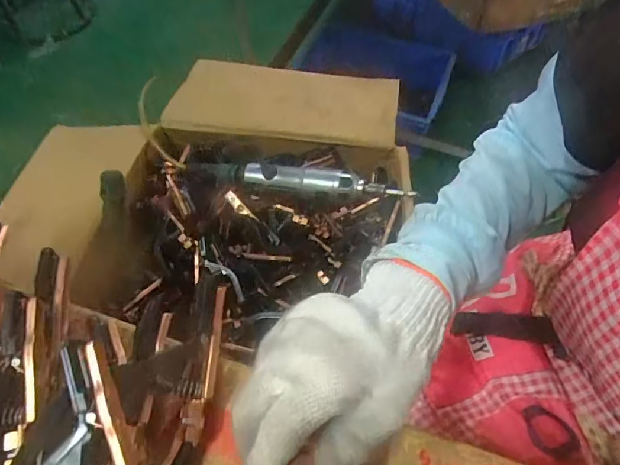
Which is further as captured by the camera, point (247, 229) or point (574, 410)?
point (247, 229)

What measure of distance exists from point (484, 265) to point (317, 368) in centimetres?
13.9

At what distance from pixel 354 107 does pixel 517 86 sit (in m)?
1.20

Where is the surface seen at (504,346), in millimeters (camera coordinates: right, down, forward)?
(169, 100, 381)

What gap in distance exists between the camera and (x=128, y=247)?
55.8 centimetres

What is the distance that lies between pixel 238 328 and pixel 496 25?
1.26 m

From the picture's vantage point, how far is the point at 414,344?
0.778 ft

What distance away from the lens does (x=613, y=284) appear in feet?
0.77

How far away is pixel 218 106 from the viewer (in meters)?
0.59

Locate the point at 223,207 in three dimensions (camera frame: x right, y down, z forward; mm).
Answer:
(-120, -35, 616)

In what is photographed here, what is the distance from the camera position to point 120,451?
0.22 m

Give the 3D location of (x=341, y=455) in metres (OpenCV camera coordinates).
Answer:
(0.016, 0.109, 0.216)

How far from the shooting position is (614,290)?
23.3 cm

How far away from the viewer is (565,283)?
27.9cm

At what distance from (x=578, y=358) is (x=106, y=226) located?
0.49 metres

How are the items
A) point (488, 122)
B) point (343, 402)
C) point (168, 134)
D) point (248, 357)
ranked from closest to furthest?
point (343, 402)
point (248, 357)
point (168, 134)
point (488, 122)

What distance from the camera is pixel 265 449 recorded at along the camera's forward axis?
208 millimetres

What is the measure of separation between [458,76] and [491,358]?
48.16 inches

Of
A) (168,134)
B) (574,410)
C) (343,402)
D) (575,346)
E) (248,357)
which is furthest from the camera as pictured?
(168,134)

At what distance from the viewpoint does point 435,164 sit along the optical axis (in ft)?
4.26

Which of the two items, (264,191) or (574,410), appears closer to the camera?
(574,410)

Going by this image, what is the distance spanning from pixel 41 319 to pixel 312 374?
0.18 m

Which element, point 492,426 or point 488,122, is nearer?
point 492,426
